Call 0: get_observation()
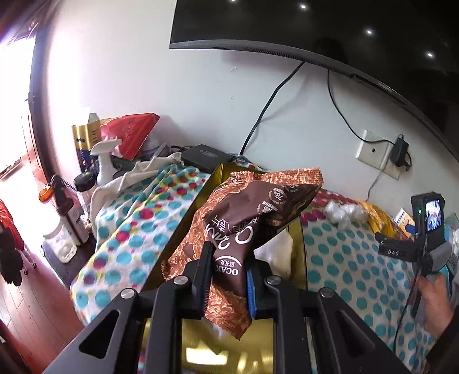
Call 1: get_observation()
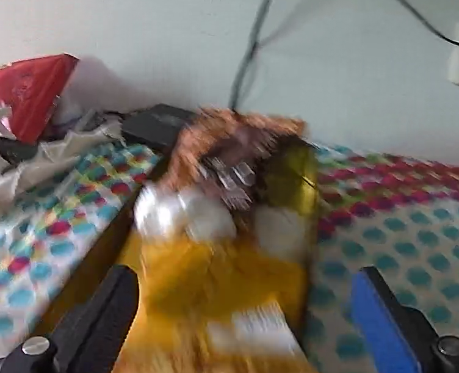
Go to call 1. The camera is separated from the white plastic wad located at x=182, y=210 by twenty-five centimetres.
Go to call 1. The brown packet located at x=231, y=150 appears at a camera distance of twenty-nine centimetres.
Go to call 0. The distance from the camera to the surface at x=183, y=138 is fifty-two centimetres.
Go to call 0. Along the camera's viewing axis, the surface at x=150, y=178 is thirty-seven centimetres out.
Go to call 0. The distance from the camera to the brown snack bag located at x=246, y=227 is ten centimetres.
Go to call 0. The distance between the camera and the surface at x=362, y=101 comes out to twenty-nine centimetres.
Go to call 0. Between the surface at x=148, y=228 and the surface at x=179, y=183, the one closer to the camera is the surface at x=148, y=228.
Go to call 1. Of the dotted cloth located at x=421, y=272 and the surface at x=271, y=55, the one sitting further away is the surface at x=271, y=55.
